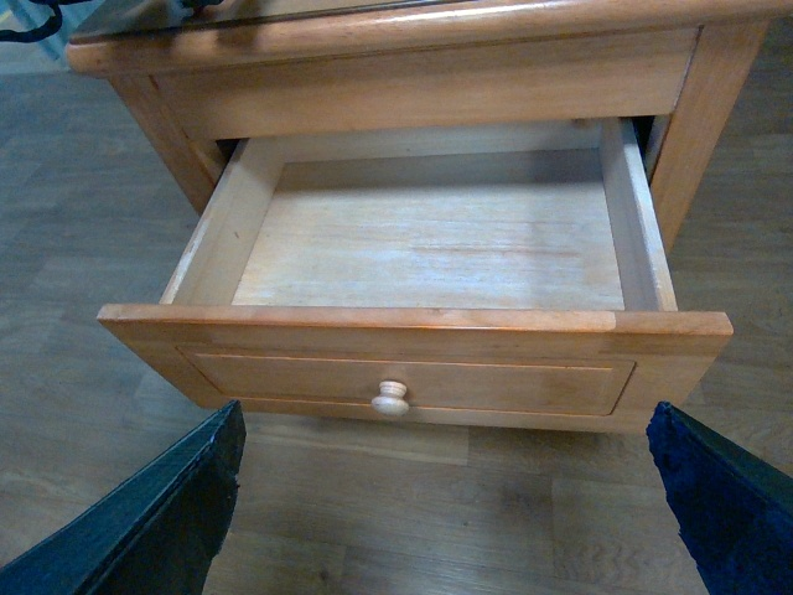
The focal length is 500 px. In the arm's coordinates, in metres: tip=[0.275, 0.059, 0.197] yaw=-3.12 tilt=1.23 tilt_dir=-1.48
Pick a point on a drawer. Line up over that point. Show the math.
Drawer: at (409, 320)
Where the gripper would land: below the picture
Gap right in the picture ≈ -0.024 m
Gap up in the picture ≈ 0.126 m
Picture right, in the arm's axes = (cos(yaw), sin(yaw)) = (cos(-3.12), sin(-3.12)) = (-1.000, -0.022)
Picture up, in the arm's axes = (-sin(yaw), cos(yaw)) = (0.022, -1.000)
Move = gap right · picture right + gap up · picture up = -0.024 · (-1.000, -0.022) + 0.126 · (0.022, -1.000) = (0.027, -0.125) m
Target = tip + move = (0.275, 0.059) + (0.027, -0.125) = (0.302, -0.066) m
Distance to move = √(0.027² + (-0.125)²) = 0.128 m
Lined up before moving (within 0.02 m)? 0.128 ≥ 0.02, so no
